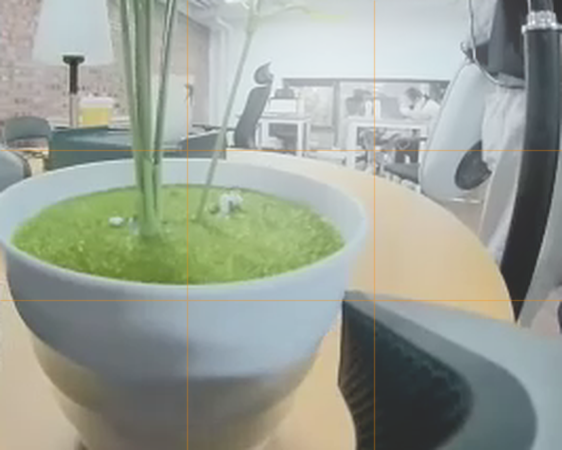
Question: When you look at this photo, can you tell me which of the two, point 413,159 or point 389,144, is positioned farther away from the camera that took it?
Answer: Point 389,144.

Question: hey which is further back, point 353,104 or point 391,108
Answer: Point 353,104.

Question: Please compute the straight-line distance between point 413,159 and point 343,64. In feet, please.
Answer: About 6.7ft.

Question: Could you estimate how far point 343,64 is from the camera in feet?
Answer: About 14.8ft.

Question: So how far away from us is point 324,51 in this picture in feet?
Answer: About 14.6ft.

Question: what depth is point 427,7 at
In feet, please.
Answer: About 12.6ft.

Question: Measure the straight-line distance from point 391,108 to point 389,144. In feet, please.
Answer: About 2.6ft.

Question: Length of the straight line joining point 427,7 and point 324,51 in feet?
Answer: About 5.2ft.

